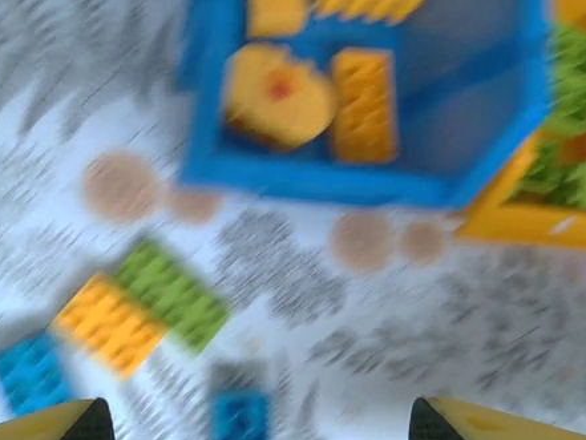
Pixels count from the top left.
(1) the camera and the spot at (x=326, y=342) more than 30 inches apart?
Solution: no
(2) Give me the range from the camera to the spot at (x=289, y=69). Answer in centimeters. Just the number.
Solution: 28.0
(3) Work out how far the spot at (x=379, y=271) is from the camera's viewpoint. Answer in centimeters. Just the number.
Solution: 32.6
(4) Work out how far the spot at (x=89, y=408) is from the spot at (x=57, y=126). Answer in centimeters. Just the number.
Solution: 22.8
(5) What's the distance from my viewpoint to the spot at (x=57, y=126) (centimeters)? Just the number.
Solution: 27.2
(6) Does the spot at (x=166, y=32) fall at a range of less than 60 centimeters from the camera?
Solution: yes
